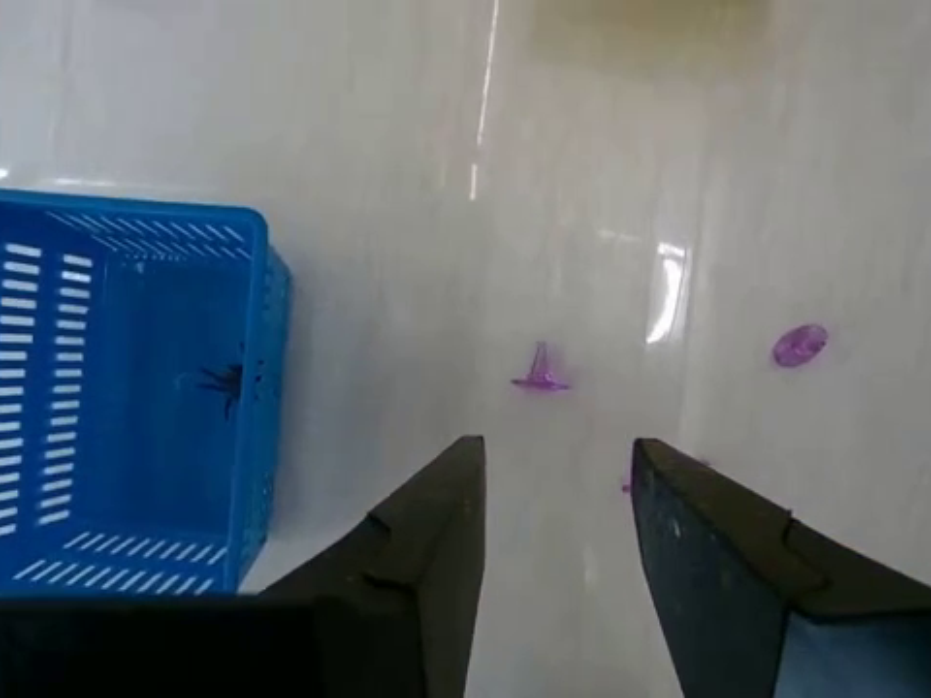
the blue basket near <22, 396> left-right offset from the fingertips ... Left 8.1 in.
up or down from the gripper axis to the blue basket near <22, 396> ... Down.
